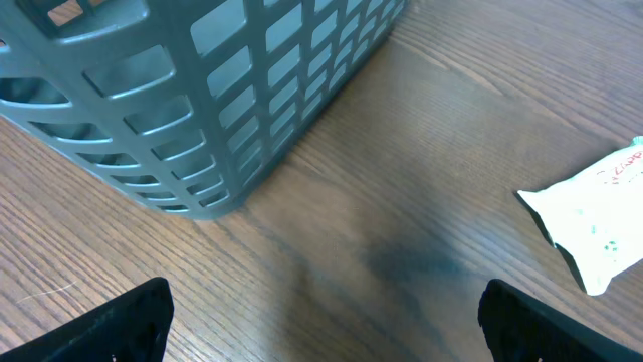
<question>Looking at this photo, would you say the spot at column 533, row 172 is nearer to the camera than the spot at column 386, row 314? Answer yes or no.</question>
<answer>no</answer>
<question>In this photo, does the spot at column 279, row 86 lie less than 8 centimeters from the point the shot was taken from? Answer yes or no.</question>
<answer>no</answer>
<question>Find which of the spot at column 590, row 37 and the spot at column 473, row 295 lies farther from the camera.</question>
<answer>the spot at column 590, row 37</answer>
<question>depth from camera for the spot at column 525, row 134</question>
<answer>30.2 centimeters</answer>
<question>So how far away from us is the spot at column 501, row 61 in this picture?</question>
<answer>34.7 centimeters</answer>
